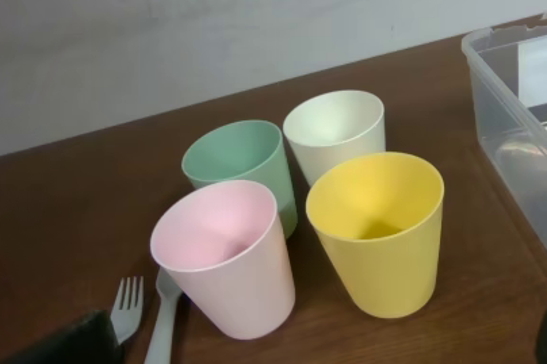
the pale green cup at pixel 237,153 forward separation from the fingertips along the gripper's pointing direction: 0.266m
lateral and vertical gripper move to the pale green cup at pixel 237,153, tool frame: 0.080m left, then 0.072m down
